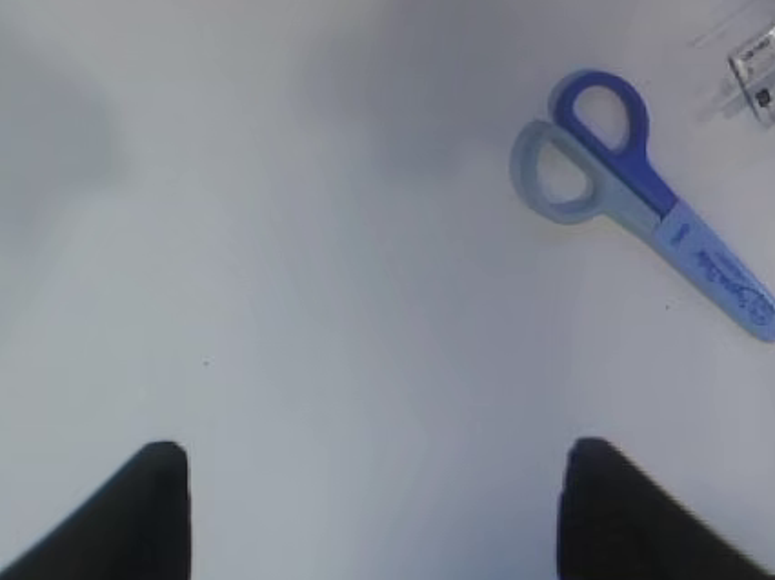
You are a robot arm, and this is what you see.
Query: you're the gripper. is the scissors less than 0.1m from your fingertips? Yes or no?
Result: no
